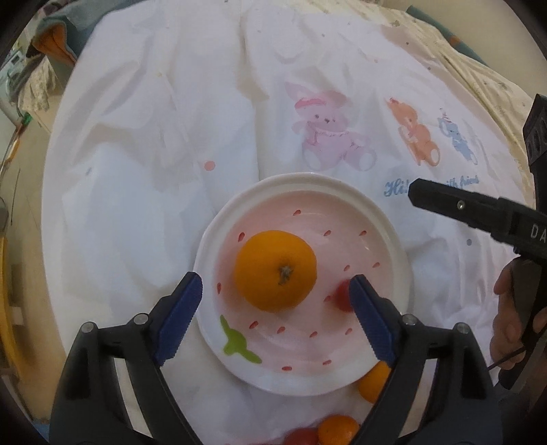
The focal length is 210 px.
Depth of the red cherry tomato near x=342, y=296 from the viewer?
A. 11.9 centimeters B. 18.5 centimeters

B

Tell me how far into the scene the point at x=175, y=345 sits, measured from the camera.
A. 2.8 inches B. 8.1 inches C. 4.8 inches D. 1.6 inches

A

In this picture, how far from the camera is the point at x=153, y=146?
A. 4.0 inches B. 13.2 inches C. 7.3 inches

C

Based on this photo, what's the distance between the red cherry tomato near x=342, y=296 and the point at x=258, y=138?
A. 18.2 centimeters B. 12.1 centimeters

A

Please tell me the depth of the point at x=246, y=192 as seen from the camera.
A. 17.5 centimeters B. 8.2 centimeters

A

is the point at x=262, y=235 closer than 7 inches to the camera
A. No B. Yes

B

